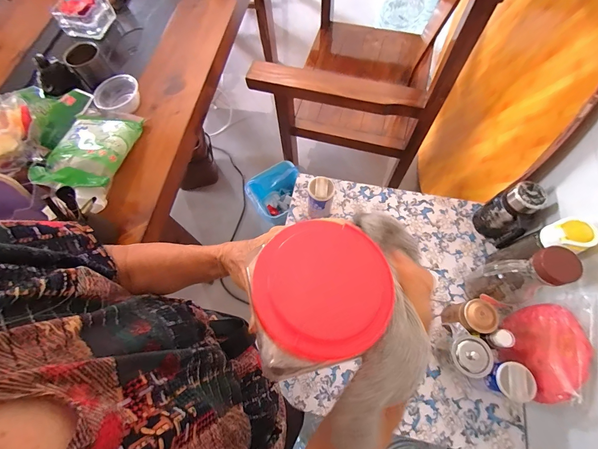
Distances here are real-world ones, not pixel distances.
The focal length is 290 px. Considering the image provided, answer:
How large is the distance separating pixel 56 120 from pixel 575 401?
3.979 feet

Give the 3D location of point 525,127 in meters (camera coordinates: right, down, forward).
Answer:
(0.546, -0.234, 0.693)

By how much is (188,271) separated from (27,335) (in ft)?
0.490

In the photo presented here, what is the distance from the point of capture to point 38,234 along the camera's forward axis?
271 millimetres

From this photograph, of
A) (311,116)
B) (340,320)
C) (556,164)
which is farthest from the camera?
(311,116)

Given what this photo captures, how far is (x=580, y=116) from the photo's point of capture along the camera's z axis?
556mm

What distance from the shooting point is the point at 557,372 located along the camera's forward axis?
1.655ft

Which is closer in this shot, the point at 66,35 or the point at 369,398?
the point at 369,398

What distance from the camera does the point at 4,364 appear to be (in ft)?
0.572

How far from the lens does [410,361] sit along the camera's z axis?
0.635 ft

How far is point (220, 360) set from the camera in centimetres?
33.9

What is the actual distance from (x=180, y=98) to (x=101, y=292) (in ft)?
2.137

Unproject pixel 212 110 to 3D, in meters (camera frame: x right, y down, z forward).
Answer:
(-0.500, -0.652, 1.652)

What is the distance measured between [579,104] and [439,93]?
0.292 metres

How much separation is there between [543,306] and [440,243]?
24.2 cm

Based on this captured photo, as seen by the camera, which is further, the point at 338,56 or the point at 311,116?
the point at 338,56

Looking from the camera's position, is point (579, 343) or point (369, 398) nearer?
point (369, 398)

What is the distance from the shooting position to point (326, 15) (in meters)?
1.243

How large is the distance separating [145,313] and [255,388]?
8.19 inches

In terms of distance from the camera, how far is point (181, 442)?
22.6 centimetres

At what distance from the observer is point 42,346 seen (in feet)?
0.640

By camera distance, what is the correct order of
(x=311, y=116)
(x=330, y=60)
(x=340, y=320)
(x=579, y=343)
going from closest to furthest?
1. (x=340, y=320)
2. (x=579, y=343)
3. (x=311, y=116)
4. (x=330, y=60)

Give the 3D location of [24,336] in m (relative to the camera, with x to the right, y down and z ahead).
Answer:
(-0.182, 0.074, 0.191)
